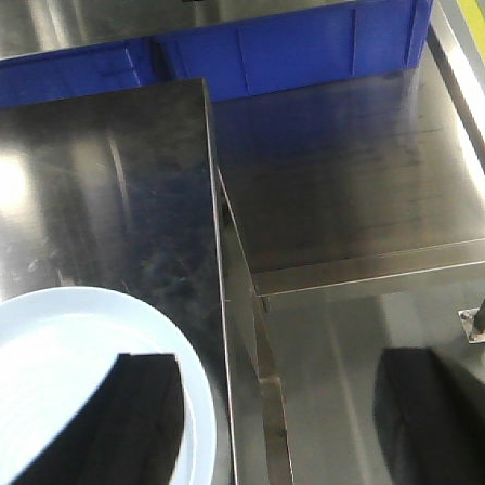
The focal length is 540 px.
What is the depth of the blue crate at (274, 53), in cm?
91.6
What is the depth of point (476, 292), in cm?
114.0
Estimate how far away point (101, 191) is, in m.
0.374
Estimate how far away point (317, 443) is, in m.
1.016
